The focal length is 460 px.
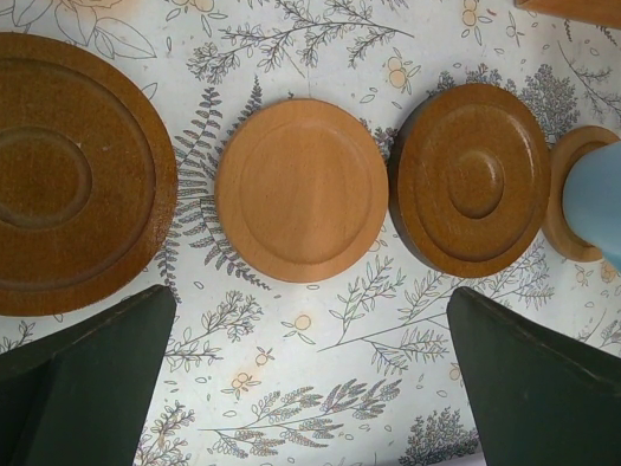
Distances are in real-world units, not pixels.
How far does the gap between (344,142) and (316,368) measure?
0.118 metres

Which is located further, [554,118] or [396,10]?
[554,118]

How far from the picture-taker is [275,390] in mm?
234

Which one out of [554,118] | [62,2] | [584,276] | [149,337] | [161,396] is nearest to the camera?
[149,337]

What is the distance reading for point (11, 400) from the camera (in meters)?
0.072

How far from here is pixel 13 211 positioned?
0.183 meters

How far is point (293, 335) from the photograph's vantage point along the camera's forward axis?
0.236 meters

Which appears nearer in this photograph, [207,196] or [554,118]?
[207,196]

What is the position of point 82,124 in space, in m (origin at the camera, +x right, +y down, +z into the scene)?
(-0.092, -0.044, 0.187)

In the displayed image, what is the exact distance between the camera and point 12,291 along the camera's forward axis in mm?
180

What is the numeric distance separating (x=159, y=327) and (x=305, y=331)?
0.365 ft

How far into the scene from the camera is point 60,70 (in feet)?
0.596

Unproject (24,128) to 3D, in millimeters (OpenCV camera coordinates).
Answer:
(-112, -41, 182)

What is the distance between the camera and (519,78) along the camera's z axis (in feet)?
0.909

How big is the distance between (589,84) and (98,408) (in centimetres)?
33.5

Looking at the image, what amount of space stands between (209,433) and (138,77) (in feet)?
0.555

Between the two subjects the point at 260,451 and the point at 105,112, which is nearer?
the point at 105,112

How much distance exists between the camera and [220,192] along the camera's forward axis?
0.211 m

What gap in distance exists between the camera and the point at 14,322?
0.191m

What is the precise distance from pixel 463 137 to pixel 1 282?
0.229 metres

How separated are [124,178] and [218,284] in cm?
6.4

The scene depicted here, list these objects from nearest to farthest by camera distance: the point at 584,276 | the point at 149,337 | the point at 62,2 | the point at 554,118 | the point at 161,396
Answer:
1. the point at 149,337
2. the point at 62,2
3. the point at 161,396
4. the point at 554,118
5. the point at 584,276

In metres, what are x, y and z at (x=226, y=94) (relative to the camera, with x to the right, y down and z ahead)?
(-0.039, -0.065, 0.215)
